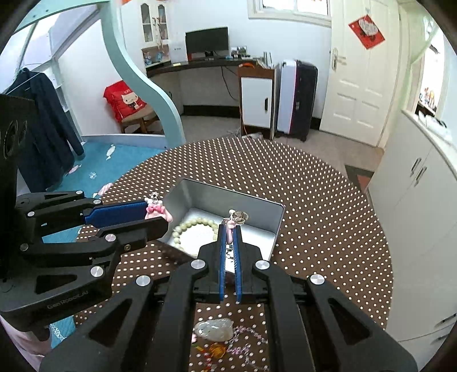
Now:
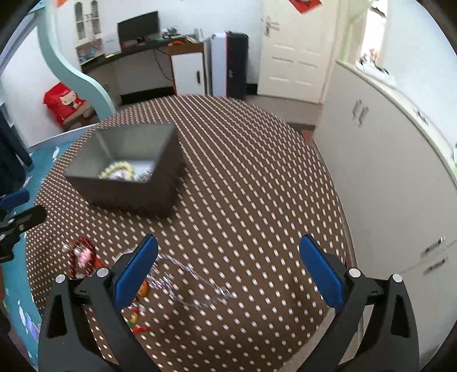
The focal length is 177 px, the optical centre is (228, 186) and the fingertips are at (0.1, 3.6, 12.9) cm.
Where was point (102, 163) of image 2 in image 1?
[181, 210]
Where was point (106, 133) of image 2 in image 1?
[190, 182]
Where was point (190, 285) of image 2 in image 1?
[264, 354]
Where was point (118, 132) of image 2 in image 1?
[203, 185]
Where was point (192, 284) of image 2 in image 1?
[267, 354]
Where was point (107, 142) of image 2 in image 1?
[190, 191]
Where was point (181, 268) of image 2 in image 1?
[260, 340]
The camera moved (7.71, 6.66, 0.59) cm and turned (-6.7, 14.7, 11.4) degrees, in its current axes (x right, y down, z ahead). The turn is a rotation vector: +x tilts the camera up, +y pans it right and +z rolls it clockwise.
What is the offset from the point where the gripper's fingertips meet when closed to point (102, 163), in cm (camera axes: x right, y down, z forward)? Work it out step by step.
In image 1: (181, 210)
Lens distortion: too large to triangulate
Depth ≈ 23.5 cm
Right of the camera ≈ -20.7 cm
Down from the camera ≈ -3.8 cm
Offset = (right, down, depth) - fingertips = (-20.7, -3.8, 23.5) - (0.1, 3.6, 12.9) = (-20.8, -7.4, 10.6) cm
Between the fingers? no
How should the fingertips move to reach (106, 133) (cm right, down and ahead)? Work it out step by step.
In image 1: (190, 182)
Lens distortion: too large to triangulate
Depth ≈ 21.3 cm
Right of the camera ≈ -18.4 cm
Down from the camera ≈ -8.1 cm
Offset = (right, down, depth) - fingertips = (-18.4, -8.1, 21.3) - (0.1, 3.6, 12.9) = (-18.5, -11.7, 8.4) cm
Between the fingers? no
